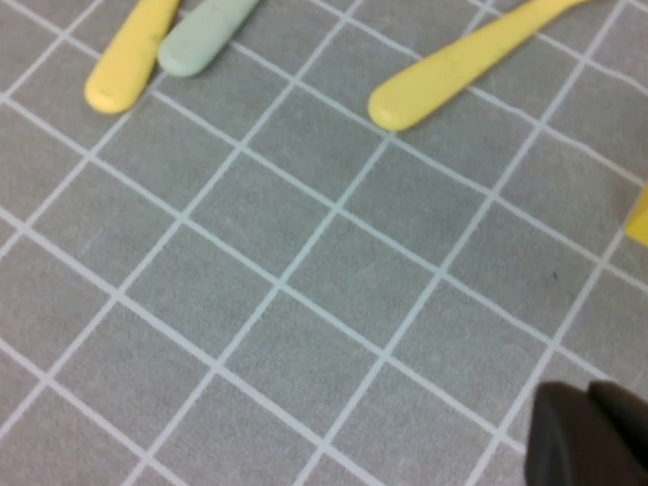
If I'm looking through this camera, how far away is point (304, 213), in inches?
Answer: It's about 10.5 in away.
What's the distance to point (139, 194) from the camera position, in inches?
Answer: Looks like 10.6 in.
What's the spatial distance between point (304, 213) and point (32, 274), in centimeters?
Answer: I'd say 10.5 cm.
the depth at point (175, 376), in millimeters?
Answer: The depth is 245 mm.
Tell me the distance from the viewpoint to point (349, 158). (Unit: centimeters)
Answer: Approximately 27.6 cm.
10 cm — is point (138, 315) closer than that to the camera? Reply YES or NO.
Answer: NO
